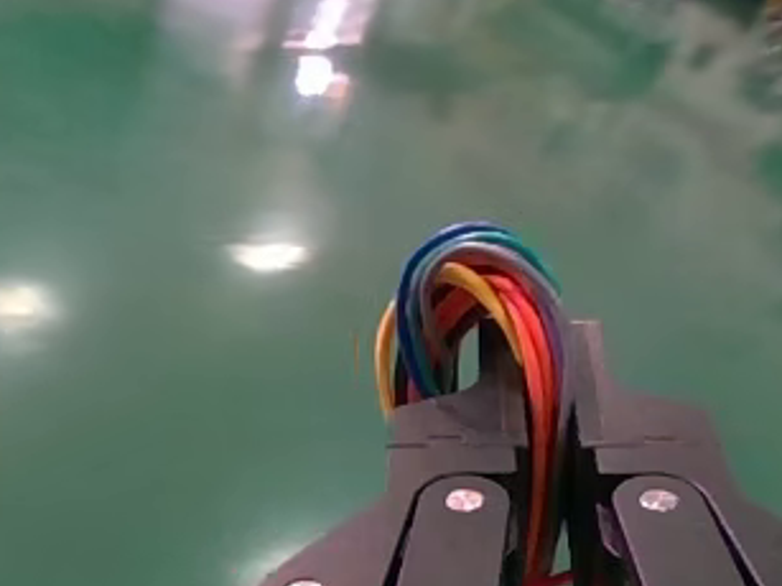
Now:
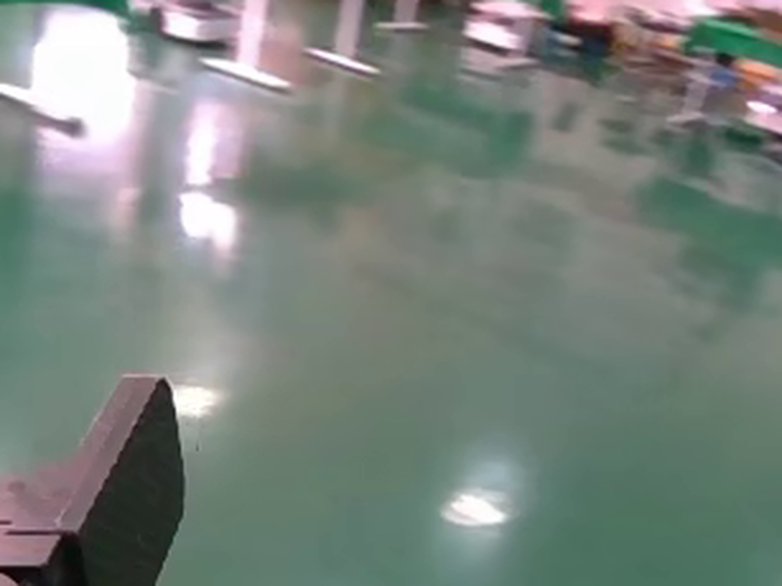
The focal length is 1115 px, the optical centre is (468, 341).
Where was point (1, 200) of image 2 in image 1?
[125, 22]
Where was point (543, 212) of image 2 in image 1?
[661, 155]
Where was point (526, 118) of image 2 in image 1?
[663, 48]
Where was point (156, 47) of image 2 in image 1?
out of view
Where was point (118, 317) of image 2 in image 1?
[215, 172]
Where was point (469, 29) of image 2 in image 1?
out of view
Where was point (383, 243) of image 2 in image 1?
[493, 152]
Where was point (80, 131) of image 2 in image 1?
out of view
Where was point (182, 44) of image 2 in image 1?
out of view
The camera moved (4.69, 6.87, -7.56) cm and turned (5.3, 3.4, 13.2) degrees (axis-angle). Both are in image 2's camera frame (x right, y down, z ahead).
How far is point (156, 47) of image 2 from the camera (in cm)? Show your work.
Match in image 1: out of view, so can't triangulate
Depth: about 501.7 cm
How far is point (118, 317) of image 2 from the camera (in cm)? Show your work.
Match in image 1: (215, 172)
Lens distortion: small
Corrected for the turn = (215, 172) rotated by (-5.3, -3.4, -13.2) degrees = (126, 344)
Disparity in y = 344 - 317 = 27 px
Pixels from centre = 344 - 341 = 3 px
Depth = (focal length * move down - pixels from centre * move ahead) / disparity = (1115 * 6.87 - 3 * (-7.56)) / 27 = (7660.05 - (-22.68)) / 27 = 7682.73 / 27 = 284.5 cm
